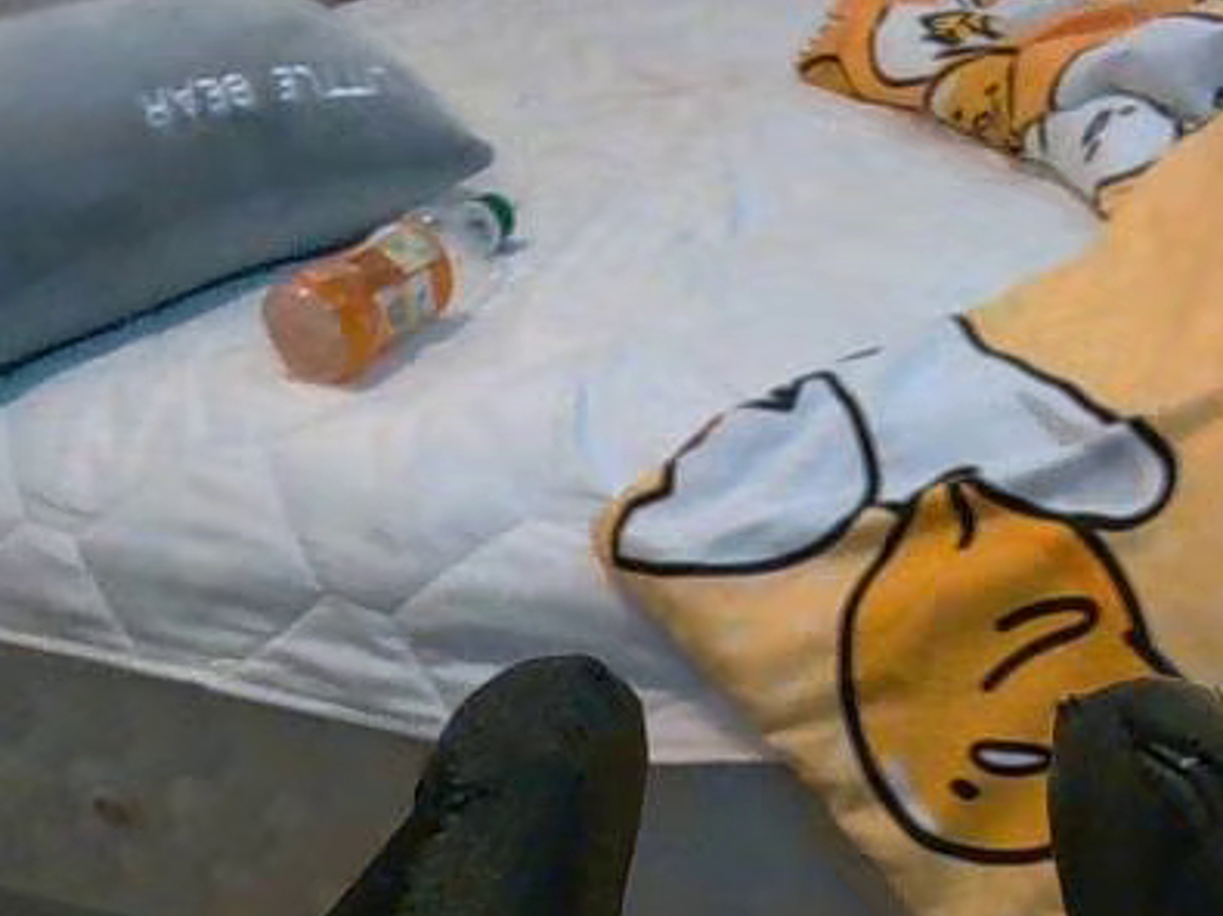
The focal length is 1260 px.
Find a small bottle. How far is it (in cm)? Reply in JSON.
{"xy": [422, 267], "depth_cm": 63.9}
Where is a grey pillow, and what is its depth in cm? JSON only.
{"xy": [10, 184], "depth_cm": 64.3}
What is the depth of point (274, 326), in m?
0.610
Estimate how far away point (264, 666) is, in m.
0.579
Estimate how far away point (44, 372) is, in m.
0.680
